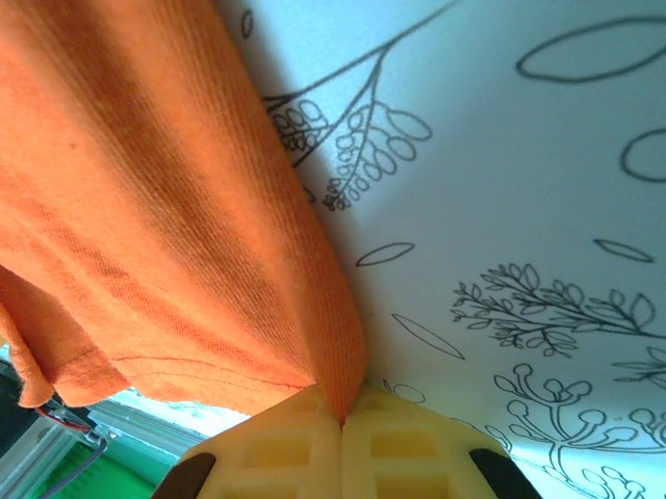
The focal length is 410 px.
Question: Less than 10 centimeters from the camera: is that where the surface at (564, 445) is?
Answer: Yes

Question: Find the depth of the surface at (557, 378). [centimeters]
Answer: The camera is 6.1 centimeters from the surface at (557, 378).

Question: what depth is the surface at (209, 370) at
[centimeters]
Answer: Depth: 10.3 centimeters.

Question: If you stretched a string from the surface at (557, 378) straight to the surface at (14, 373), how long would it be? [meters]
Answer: approx 0.453 meters

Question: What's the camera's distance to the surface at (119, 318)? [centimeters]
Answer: The surface at (119, 318) sits about 10.0 centimeters away.

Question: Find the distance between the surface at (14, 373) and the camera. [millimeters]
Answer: 363 millimeters or so.

